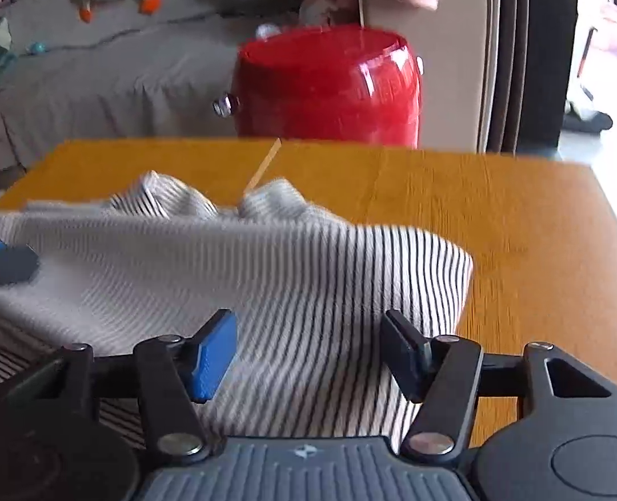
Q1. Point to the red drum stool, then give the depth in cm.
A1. (329, 84), 45.9 centimeters

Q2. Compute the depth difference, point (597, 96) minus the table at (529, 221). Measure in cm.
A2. 146.1

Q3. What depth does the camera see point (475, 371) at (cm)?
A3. 8.0

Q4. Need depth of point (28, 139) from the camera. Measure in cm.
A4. 102.5

